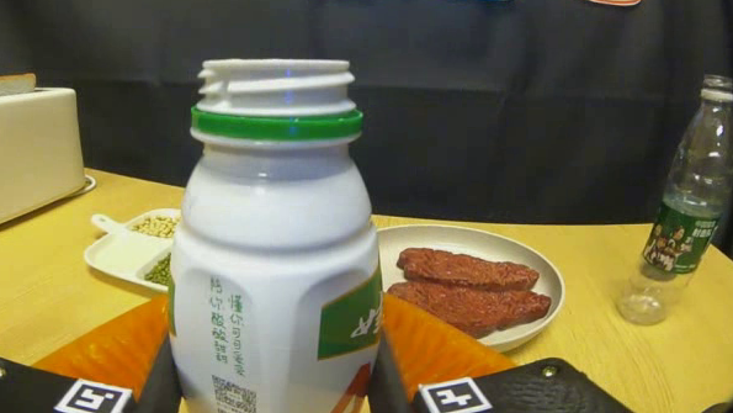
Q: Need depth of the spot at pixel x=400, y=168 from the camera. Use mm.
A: 657 mm.
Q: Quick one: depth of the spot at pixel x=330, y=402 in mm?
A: 102 mm.
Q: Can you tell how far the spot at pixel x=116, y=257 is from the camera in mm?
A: 321 mm.
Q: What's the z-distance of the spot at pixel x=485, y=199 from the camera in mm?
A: 669 mm.
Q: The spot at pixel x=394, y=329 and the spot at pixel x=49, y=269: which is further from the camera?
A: The spot at pixel x=49, y=269.
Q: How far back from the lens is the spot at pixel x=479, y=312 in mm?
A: 293 mm.
